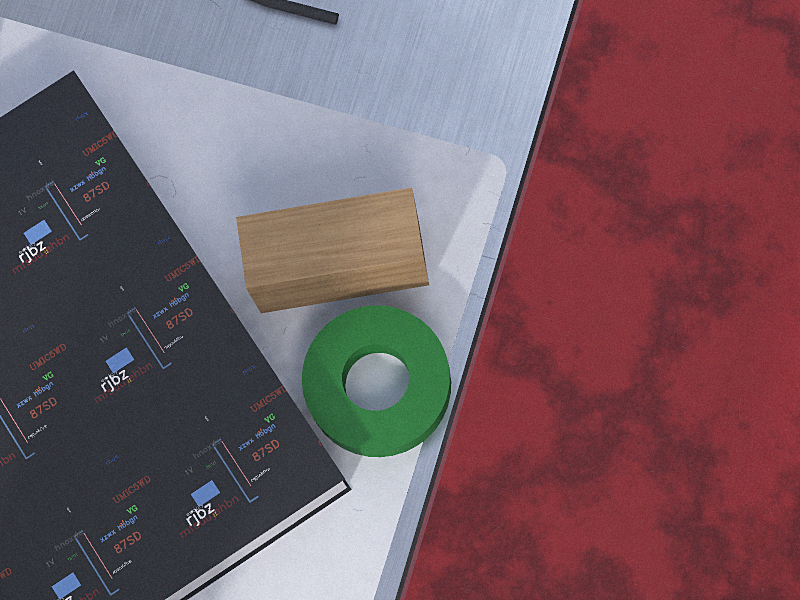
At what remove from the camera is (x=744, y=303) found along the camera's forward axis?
5.402 ft

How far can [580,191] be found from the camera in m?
1.679

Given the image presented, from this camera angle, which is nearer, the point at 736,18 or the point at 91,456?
the point at 91,456

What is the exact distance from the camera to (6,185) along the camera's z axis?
3.094 ft

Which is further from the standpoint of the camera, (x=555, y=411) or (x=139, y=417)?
(x=555, y=411)

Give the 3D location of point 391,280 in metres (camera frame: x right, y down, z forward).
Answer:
(-0.004, -0.009, 0.934)

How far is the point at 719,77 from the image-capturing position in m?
1.695

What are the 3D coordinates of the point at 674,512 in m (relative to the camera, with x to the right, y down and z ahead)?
(0.226, 0.175, 1.609)

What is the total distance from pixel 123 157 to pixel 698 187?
32.58 inches

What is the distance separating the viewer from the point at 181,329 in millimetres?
921

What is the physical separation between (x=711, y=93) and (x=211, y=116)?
0.802 m

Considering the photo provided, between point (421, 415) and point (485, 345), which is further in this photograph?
point (485, 345)

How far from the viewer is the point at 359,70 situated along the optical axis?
98.4 cm

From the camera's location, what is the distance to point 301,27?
99.2 centimetres

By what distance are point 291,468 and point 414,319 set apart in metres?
0.094

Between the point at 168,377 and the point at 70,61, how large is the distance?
0.186 meters

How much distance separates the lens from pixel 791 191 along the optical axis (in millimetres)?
1667
